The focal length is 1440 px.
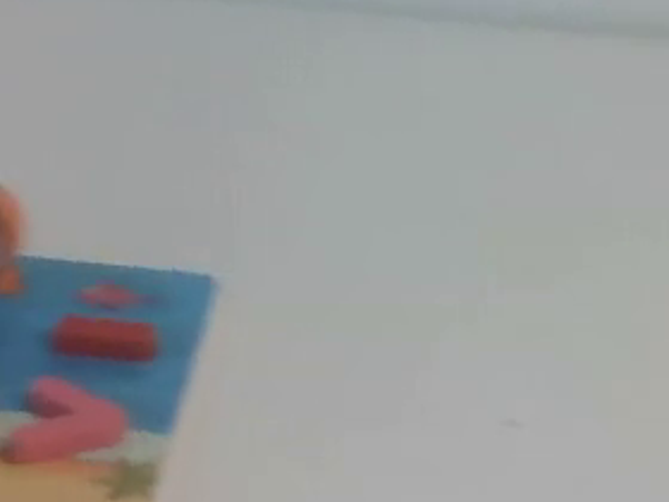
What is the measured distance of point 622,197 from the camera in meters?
0.569

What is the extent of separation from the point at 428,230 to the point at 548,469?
0.143 meters

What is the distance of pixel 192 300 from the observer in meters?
0.485

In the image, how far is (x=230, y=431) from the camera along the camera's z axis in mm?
429

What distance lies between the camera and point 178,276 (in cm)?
49.9

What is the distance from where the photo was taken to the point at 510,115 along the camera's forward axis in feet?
2.079

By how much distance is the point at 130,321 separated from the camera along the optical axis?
0.467 m

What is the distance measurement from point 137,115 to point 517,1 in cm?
21.4

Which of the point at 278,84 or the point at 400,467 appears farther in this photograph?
the point at 278,84

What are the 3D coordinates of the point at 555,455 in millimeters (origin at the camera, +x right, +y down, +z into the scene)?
(65, 60, 424)

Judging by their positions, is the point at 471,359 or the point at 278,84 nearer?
the point at 471,359

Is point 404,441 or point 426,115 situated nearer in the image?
point 404,441

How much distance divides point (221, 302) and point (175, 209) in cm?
6.9

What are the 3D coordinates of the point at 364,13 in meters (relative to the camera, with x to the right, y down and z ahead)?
(0.015, -0.122, 0.734)

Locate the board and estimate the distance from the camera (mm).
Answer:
[134,474], 404 mm

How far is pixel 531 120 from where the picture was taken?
24.77 inches

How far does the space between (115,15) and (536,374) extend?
0.349 meters

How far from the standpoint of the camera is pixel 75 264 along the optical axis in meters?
0.498
